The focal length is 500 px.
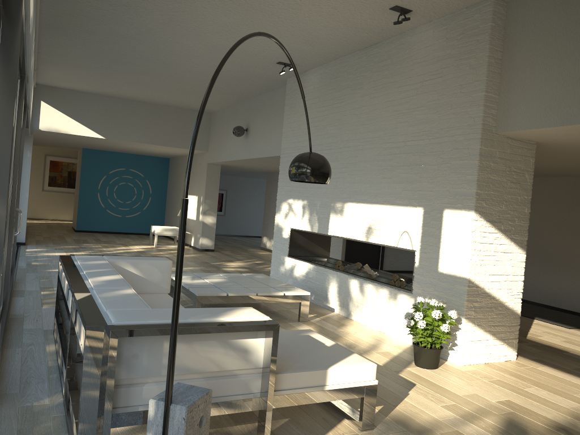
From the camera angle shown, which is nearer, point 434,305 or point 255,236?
point 434,305

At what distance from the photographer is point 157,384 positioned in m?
2.24

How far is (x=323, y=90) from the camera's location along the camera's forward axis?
21.2 ft

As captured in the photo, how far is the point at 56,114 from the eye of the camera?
9635 mm

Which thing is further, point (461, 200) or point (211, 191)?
point (211, 191)

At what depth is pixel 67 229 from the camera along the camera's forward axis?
45.2 ft

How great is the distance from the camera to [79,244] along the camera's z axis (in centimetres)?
1044

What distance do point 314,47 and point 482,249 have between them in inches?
120

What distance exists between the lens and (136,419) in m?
2.20

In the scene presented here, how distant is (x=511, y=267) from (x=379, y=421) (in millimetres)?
2151

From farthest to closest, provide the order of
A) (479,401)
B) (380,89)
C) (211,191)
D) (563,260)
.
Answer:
(211,191) → (563,260) → (380,89) → (479,401)

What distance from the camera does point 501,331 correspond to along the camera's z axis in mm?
4379

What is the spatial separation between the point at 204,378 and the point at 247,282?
3.20 metres

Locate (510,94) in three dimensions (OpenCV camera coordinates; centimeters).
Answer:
(180, -95, 409)

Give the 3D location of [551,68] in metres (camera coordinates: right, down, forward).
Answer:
(1.97, -1.07, 3.78)

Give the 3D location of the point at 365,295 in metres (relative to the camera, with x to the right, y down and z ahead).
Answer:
(0.80, 0.91, 5.37)

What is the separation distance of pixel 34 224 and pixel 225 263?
7.86 meters

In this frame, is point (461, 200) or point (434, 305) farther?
point (461, 200)

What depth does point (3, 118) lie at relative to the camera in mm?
2611

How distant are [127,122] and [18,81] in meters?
6.33

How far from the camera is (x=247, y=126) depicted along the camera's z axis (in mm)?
9099

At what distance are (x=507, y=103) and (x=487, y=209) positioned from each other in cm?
88

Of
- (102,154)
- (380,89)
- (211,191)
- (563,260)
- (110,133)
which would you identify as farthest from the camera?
(102,154)
